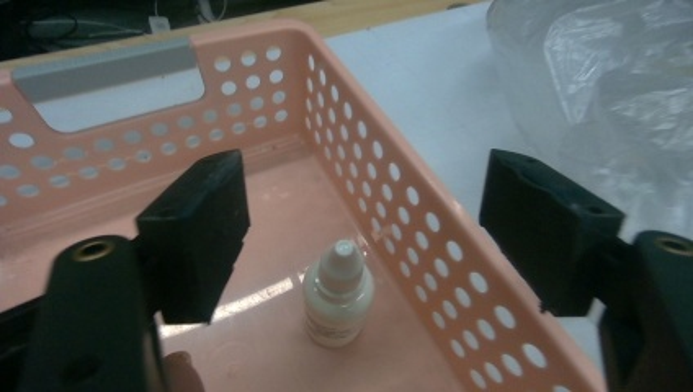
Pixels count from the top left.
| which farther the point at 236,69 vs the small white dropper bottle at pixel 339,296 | point at 236,69 |
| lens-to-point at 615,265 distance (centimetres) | 7.1 |
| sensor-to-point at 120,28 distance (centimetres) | 142.5 |
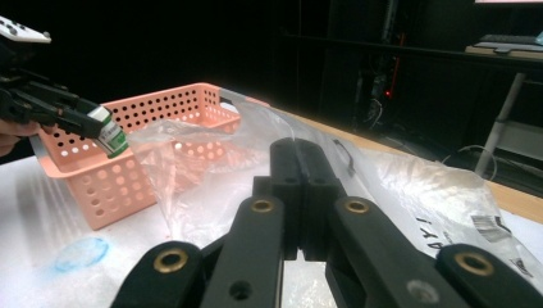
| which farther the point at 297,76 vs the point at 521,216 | point at 297,76 |
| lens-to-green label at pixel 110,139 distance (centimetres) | 33.1 |
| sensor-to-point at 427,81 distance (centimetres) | 175.9 |
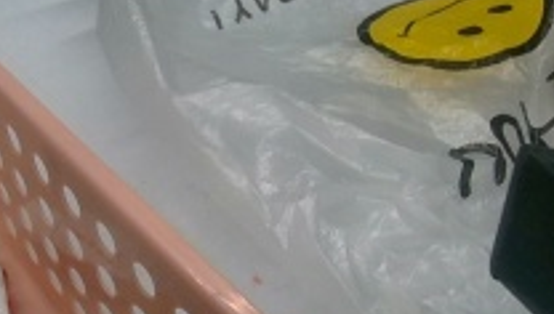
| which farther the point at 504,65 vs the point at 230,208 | point at 504,65 |
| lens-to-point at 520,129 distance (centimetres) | 29.2 |
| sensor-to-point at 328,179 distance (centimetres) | 25.7 |
